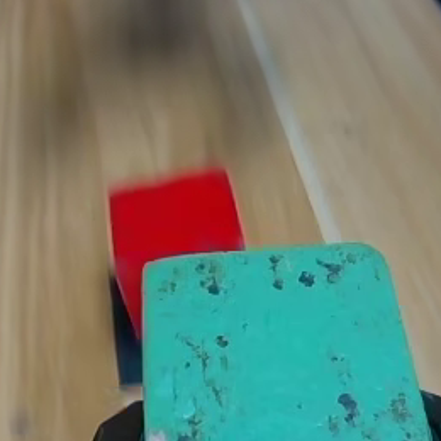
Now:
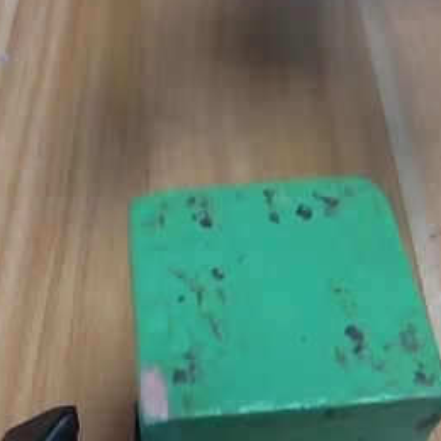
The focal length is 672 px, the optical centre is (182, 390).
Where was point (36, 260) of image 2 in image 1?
[27, 209]
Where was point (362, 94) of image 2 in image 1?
[244, 59]
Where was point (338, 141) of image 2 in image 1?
[230, 93]
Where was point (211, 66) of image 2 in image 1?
[132, 63]
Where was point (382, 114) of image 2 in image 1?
[261, 69]
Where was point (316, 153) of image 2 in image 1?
[215, 104]
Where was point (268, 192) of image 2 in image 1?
moved
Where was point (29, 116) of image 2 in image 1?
[6, 121]
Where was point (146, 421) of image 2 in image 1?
moved
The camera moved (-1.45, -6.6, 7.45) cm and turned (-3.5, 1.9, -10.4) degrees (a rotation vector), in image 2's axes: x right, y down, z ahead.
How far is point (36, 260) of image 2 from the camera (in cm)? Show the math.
Match in image 1: (27, 209)
Lens distortion: small
Without the rotation = (27, 209) rotated by (3.5, -1.9, 10.4) degrees = (40, 135)
Disparity in y = 135 − 260 = -125 px
Pixels from centre = 135 − 390 = -255 px
Depth = (focal length × move down − pixels from centre × move ahead) ÷ disparity = (672 × (-6.6) − (-255) × 7.45) ÷ (-125) = (-4435.2 − (-1899.75)) ÷ (-125) = -2535.45 ÷ (-125) = 20.3 cm
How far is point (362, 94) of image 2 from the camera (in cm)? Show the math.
Match in image 1: (244, 59)
Lens distortion: small
Without the rotation = (244, 59) rotated by (3.5, -1.9, 10.4) degrees = (287, 23)
Disparity in x = 287 − 362 = -75 px
Pixels from centre = 287 − 182 = 105 px
Depth = (focal length × move right − pixels from centre × move ahead) ÷ disparity = (672 × (-1.45) − 105 × 7.45) ÷ (-75) = (-974.4 − 782.25) ÷ (-75) = -1756.65 ÷ (-75) = 23.4 cm
